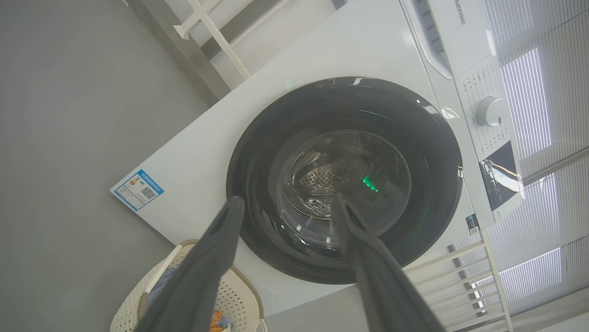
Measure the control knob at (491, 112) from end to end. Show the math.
True size ≈ 5.3 cm
Endpoints: (491, 96), (491, 126)
Apparent size = 126 - 96 = 30 px
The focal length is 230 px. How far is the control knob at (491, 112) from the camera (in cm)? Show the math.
Depth = focal length × true size / apparent size = 230 × 5.3 / 30 = 40.6 cm
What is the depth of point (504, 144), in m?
0.434
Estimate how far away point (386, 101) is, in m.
0.369
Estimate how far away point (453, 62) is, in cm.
36.6
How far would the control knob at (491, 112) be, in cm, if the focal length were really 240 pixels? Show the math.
Depth = focal length × true size / apparent size = 240 × 5.3 / 30 = 42.4 cm
